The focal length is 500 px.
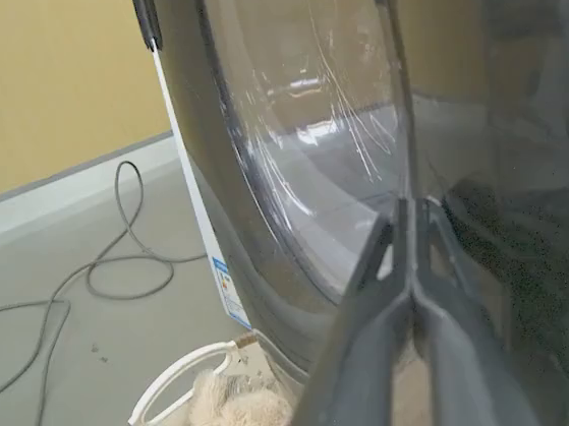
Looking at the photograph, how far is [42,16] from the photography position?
100.6cm

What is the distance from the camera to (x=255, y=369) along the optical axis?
572 mm

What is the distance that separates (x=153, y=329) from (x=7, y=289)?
31.0 cm

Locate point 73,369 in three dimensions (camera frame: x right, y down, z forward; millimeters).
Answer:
(-286, 217, 784)

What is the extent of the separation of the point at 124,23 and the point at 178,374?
0.822 metres

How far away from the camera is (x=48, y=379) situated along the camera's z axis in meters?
0.778

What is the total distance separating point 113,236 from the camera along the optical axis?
1.061 meters

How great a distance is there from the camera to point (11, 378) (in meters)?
0.791

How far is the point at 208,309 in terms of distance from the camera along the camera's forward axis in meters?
0.840

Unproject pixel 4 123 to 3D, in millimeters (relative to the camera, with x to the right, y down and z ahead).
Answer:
(-511, -169, 1048)

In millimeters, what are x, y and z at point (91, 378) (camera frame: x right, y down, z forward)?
(-257, 226, 765)

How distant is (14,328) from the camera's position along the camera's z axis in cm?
88.2

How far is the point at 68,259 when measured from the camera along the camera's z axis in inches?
39.91

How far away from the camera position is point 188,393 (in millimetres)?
532
